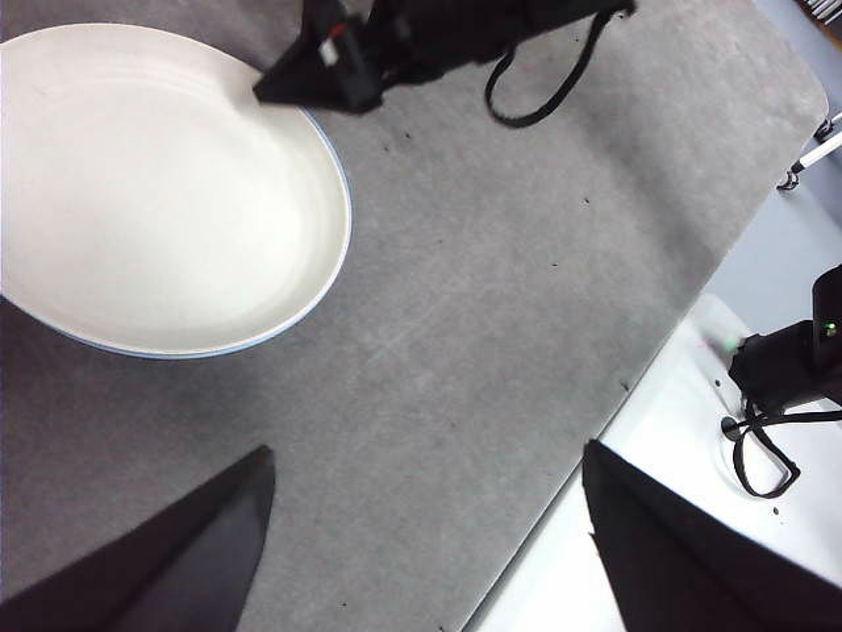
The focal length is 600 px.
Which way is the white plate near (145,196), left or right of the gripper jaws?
left
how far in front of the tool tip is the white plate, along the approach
approximately 9.2 inches
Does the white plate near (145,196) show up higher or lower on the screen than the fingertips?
higher
